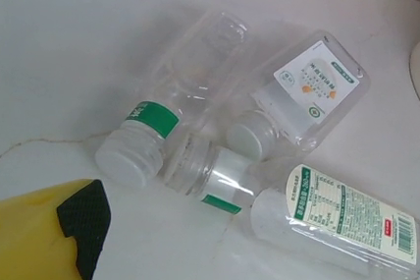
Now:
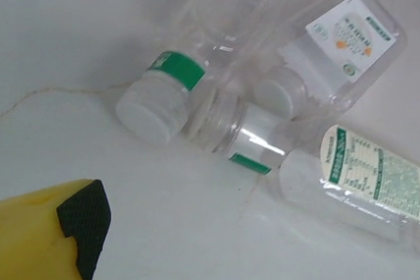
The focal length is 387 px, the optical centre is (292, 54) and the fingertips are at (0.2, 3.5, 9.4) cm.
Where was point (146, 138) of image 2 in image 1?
[124, 183]
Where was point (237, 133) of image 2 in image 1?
[209, 175]
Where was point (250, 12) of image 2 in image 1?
[222, 62]
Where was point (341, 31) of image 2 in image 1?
[306, 77]
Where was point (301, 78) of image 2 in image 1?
[270, 121]
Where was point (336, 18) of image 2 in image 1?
[302, 64]
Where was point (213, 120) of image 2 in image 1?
[186, 164]
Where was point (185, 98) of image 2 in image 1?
[160, 145]
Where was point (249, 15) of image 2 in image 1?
[221, 65]
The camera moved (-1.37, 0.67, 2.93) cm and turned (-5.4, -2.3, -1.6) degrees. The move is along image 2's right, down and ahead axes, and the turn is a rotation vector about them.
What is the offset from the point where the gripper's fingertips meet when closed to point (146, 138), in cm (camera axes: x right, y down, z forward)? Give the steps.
In image 1: (124, 183)
Lens distortion: small
Without the rotation = (124, 183) rotated by (5.4, 2.3, 1.6) degrees = (143, 138)
Disparity in x = 143 − 146 = -3 px, too small to triangulate
Estimated depth ≈ 23.5 cm
Right of the camera = (x − centre x) × depth / focal length = (146 − 292) × 23.5 / 387 = -8.9 cm
Down from the camera = (y − centre y) × depth / focal length = (138 − 54) × 23.5 / 387 = 5.1 cm
Offset = (right, down, depth) − fingertips = (-8.9, 5.1, 23.5) − (0.2, 3.5, 9.4) = (-9.1, 1.6, 14.1) cm
Between the fingers? no
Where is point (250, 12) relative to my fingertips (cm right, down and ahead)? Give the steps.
In image 1: (222, 62)
Lens distortion: small
Without the rotation = (222, 62) rotated by (5.4, 2.3, 1.6) degrees = (238, 24)
Disparity in x = 238 − 250 = -12 px
Pixels from centre = 238 − 292 = -54 px
Depth = (focal length × move right − pixels from centre × move ahead) / disparity = (387 × (-1.37) − (-54) × 2.93) / (-12) = (-530.19 − (-158.22)) / (-12) = -371.97 / (-12) = 31.0 cm
Right of the camera = (x − centre x) × depth / focal length = (250 − 292) × 31.0 / 387 = -3.4 cm
Down from the camera = (y − centre y) × depth / focal length = (12 − 54) × 31.0 / 387 = -3.4 cm
Offset = (right, down, depth) − fingertips = (-3.4, -3.4, 31.0) − (0.2, 3.5, 9.4) = (-3.6, -6.9, 21.6) cm
Between the fingers? no
